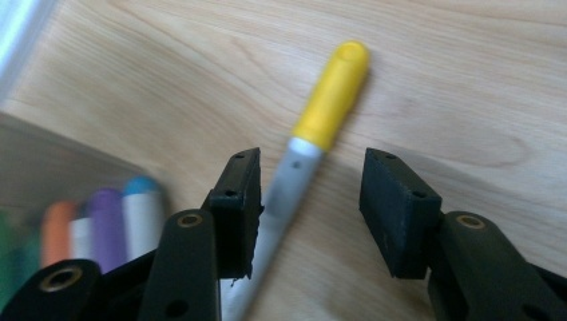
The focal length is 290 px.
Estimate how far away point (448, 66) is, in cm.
11.7
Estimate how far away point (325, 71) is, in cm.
11.9
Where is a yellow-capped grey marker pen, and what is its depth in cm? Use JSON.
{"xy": [336, 91], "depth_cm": 11.5}
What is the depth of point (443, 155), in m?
0.11
